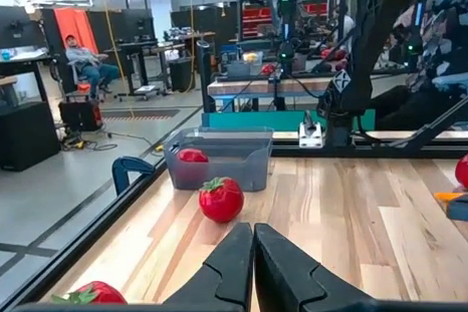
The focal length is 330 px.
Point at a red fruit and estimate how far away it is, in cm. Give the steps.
Location: (221, 197)
Opposite edges: (211, 180), (231, 220)
Size in the image = √((231 - 211)² + (220 - 180)²) = 45 px
Actual size ≈ 6.6 cm
Distance from the camera = focal length × actual size / size in the image = 330 × 6.6 / 45 = 48.4 cm
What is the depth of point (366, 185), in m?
0.572
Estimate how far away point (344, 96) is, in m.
0.630
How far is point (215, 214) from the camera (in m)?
0.478
